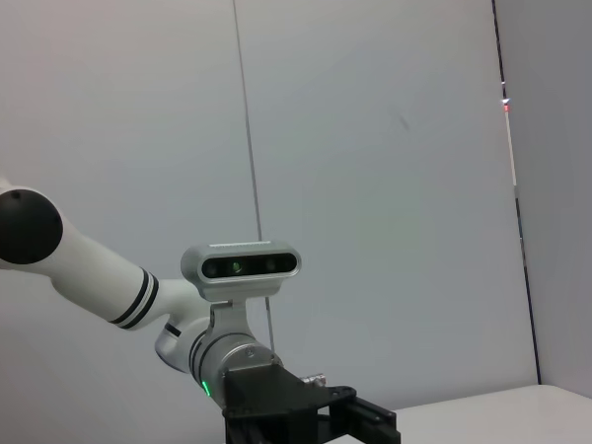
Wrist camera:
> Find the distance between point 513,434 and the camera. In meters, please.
That's 0.761 meters.
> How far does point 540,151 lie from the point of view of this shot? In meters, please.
0.919 meters from the camera.
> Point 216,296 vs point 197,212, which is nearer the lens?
Point 216,296 is nearer the lens.
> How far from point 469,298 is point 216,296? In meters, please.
About 0.609 meters, straight-line.
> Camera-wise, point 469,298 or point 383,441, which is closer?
Point 383,441, it seems.
